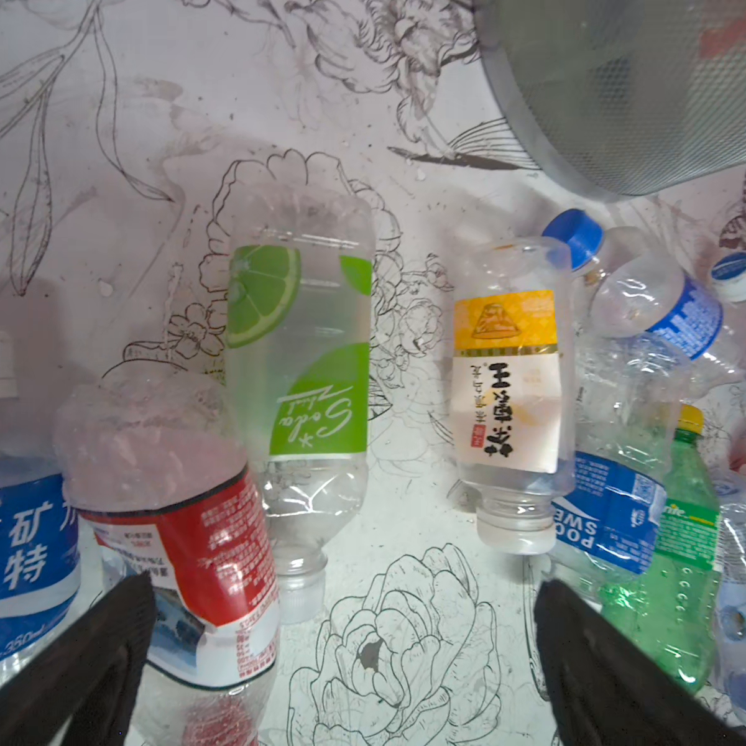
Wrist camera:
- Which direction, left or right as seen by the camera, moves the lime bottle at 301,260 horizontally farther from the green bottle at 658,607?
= left
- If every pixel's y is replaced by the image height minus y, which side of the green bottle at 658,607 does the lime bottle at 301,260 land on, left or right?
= left
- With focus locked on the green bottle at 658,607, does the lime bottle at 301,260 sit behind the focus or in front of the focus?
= in front of the focus
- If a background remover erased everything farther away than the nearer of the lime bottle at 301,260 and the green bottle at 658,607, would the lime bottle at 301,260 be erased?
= no
